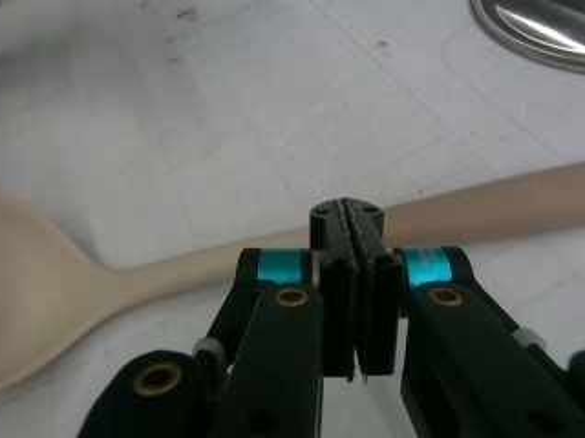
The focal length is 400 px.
[INFO] measured distance the beige spoon at pixel (6, 265) to the surface at (483, 139): 21.8 cm
[INFO] camera depth of the beige spoon at pixel (6, 265): 17.7 cm
[INFO] depth of the surface at (414, 70): 20.8 cm
[INFO] depth excess of the surface at (112, 183) over the surface at (425, 196): 4.8 cm
[INFO] lens-to-surface at (99, 258) distance: 18.6 cm
[INFO] depth reading for the surface at (483, 139): 17.3 cm
[INFO] camera depth of the surface at (370, 265): 7.6 cm
[INFO] the surface at (461, 90) camera range: 19.2 cm
